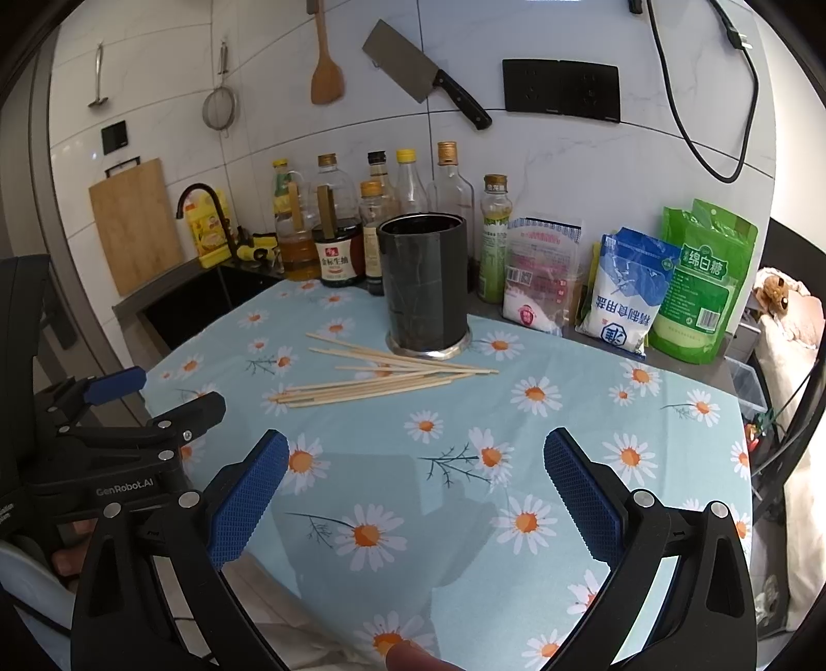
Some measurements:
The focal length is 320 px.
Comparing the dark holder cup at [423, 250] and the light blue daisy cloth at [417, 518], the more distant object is the dark holder cup.
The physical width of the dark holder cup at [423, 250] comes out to 9.8 cm.
